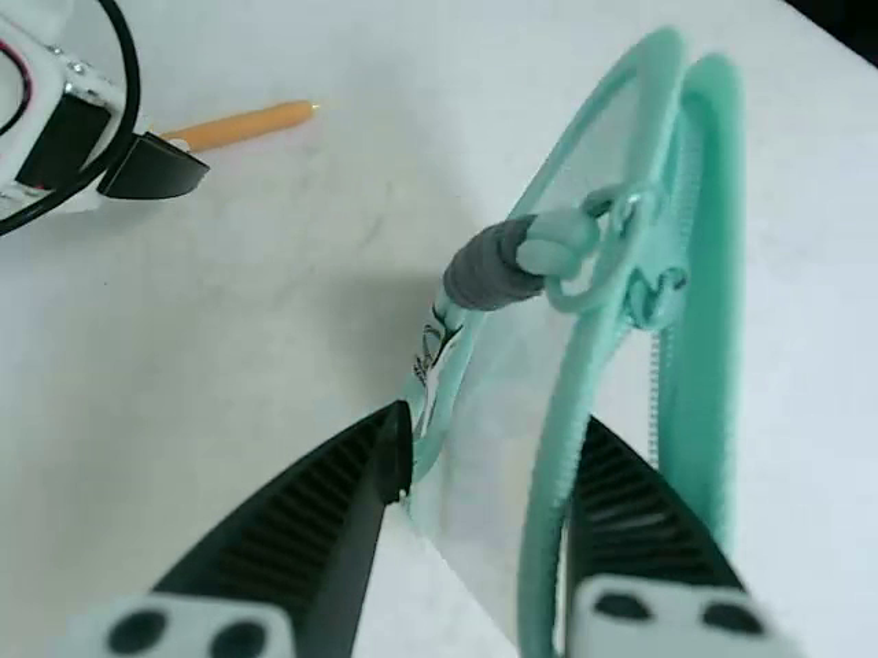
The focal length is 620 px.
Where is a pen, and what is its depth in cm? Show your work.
Location: (247, 122)
Edges: (184, 142), (317, 108)
Span in the image = sqrt((317 - 184)^2 + (142 - 108)^2) = 137 px
Physical span: about 6.8 cm
Depth = focal length * physical span / span in the image = 620 * 6.8 / 137 = 30.8 cm
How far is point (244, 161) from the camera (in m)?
0.319
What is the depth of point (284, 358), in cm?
30.7
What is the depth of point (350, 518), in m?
0.101
